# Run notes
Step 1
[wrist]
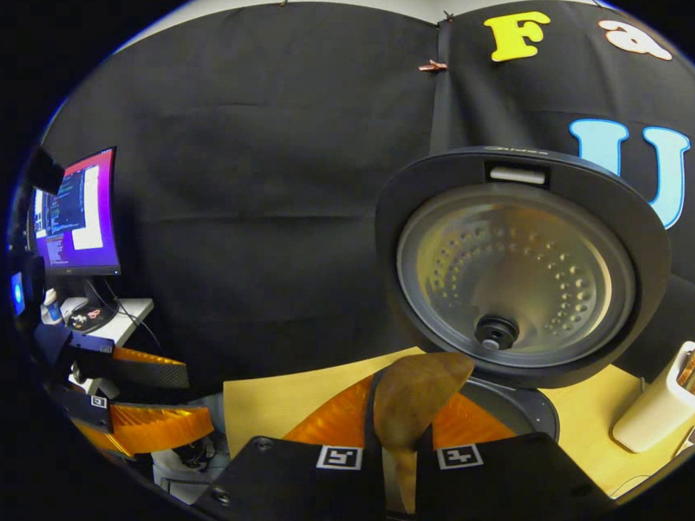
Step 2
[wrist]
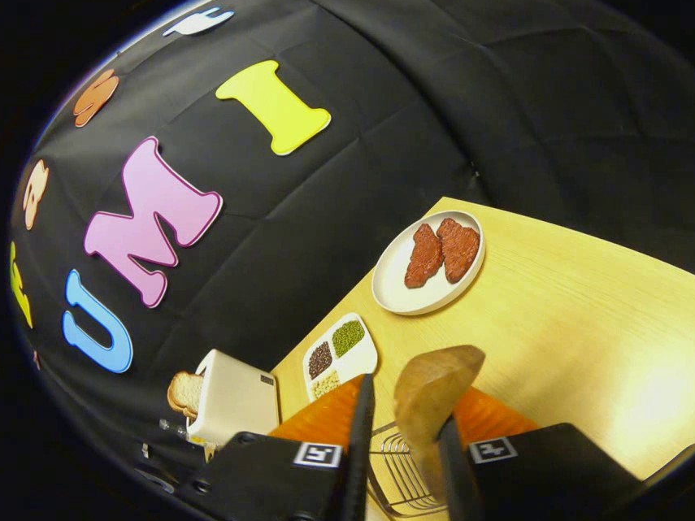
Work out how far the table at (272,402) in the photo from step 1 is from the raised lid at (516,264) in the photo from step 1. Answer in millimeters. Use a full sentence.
The real-world distance between the table at (272,402) in the photo from step 1 and the raised lid at (516,264) in the photo from step 1 is approximately 497 millimeters.
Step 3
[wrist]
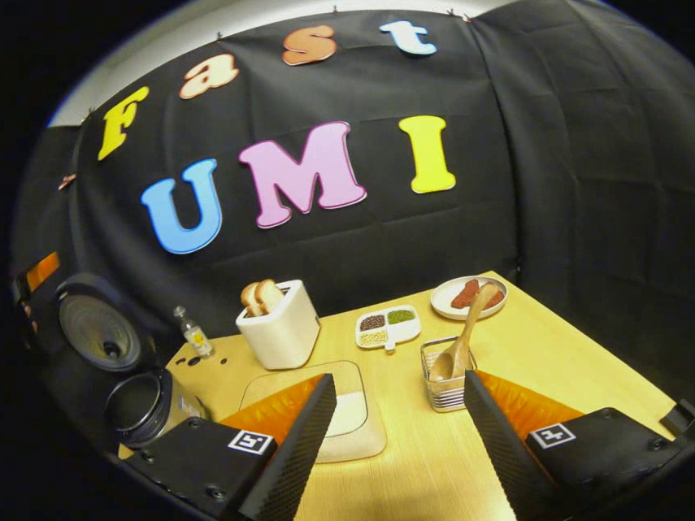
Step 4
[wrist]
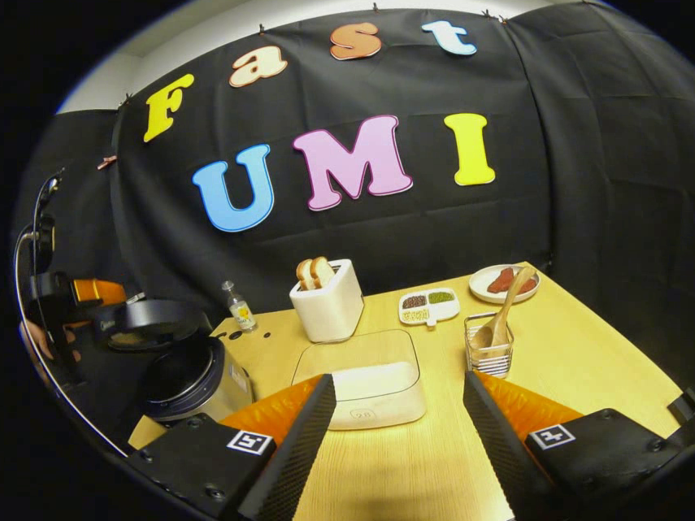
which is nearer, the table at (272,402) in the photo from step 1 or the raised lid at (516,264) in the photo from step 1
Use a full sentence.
Depth-wise, of the table at (272,402) in the photo from step 1 and the raised lid at (516,264) in the photo from step 1, the nearer is the raised lid.
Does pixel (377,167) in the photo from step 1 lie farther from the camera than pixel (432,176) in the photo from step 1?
Yes
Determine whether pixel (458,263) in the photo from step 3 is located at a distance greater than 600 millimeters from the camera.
Yes
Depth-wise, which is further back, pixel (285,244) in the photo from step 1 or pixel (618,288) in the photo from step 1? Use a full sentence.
Out of pixel (285,244) in the photo from step 1 and pixel (618,288) in the photo from step 1, the one further from the camera is pixel (285,244) in the photo from step 1.
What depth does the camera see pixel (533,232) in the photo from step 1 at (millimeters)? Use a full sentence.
The estimated depth of pixel (533,232) in the photo from step 1 from the camera is 133 millimeters.
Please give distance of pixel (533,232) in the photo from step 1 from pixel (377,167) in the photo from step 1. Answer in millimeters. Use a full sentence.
The 3D distance between pixel (533,232) in the photo from step 1 and pixel (377,167) in the photo from step 1 comes to 1009 millimeters.
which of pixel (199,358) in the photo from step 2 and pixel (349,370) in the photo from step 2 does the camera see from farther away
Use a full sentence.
Out of pixel (199,358) in the photo from step 2 and pixel (349,370) in the photo from step 2, the one further from the camera is pixel (199,358) in the photo from step 2.
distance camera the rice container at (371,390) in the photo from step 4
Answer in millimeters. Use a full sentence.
Seen from the camera, the rice container at (371,390) in the photo from step 4 lies at a depth of 407 millimeters.
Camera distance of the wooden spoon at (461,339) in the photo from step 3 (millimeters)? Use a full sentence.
From the lens, the wooden spoon at (461,339) in the photo from step 3 is about 332 millimeters away.
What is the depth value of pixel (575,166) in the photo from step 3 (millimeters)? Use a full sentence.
Looking through the camera, pixel (575,166) in the photo from step 3 is about 579 millimeters away.
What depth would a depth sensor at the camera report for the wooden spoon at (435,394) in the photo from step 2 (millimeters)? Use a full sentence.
The wooden spoon at (435,394) in the photo from step 2 has a depth from the camera of 75 millimeters.
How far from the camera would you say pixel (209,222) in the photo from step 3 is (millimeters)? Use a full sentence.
The depth of pixel (209,222) in the photo from step 3 is 745 millimeters.
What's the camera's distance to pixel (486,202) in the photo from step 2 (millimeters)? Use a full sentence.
Pixel (486,202) in the photo from step 2 lies at roughly 721 millimeters from the camera.
